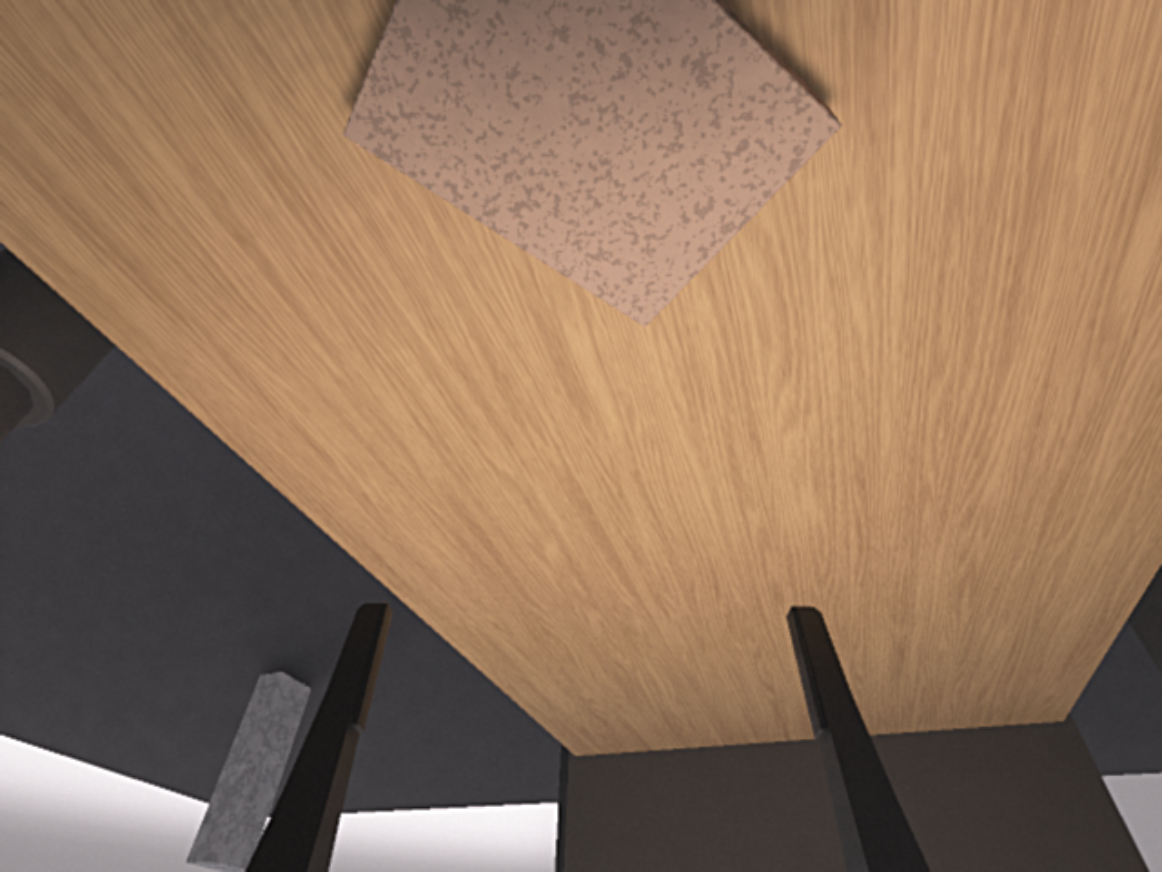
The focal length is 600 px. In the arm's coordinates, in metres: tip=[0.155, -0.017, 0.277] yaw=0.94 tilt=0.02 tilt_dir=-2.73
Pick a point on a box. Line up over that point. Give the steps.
Box: at (592, 129)
Spot straight below the gripper: (600, 165)
Gap right in the image ≈ -0.003 m
Gap up in the image ≈ 0.015 m
Image right, in the arm's axes = (cos(yaw), sin(yaw)) = (cos(0.94), sin(0.94)) = (0.590, 0.808)
Image up, in the arm's axes = (-sin(yaw), cos(yaw)) = (-0.808, 0.590)
Move = gap right · image right + gap up · image up = -0.003 · (0.590, 0.808) + 0.015 · (-0.808, 0.590) = (-0.014, 0.006) m
Target = tip + move = (0.155, -0.017) + (-0.014, 0.006) = (0.141, -0.011) m
Distance to move = √((-0.014)² + 0.006²) = 0.015 m
Already lined up (within 0.02 m)? 0.015 < 0.02, so yes
